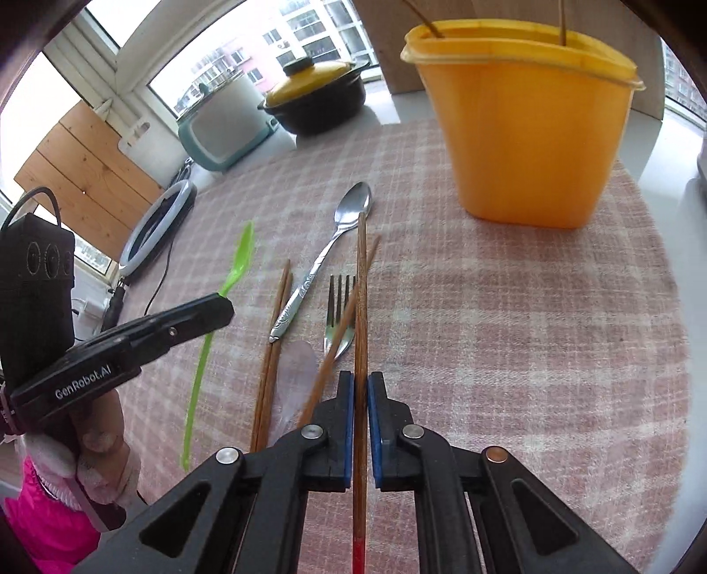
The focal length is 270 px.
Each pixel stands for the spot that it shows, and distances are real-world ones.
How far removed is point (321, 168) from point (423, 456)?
0.322 metres

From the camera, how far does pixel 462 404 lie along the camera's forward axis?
0.146 meters

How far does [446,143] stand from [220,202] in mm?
366

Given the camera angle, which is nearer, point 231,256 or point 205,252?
point 231,256

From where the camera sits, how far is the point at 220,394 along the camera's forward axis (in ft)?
0.711

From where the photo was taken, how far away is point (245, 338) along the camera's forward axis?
9.11 inches

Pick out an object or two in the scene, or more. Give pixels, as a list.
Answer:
- chopstick [361, 287]

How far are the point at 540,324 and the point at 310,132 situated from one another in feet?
1.325

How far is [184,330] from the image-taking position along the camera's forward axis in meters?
0.125

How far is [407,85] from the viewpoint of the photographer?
1.080 ft

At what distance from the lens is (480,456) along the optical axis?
66 millimetres

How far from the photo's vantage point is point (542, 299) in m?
0.150

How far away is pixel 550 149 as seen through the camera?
0.103 meters

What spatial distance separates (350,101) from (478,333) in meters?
0.370

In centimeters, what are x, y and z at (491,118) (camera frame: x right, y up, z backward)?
(7.1, 9.9, -10.4)

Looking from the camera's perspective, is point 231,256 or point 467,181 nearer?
point 467,181

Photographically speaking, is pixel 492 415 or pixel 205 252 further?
pixel 205 252

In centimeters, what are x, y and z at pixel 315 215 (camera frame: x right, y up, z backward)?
(-4.1, 9.4, -26.5)
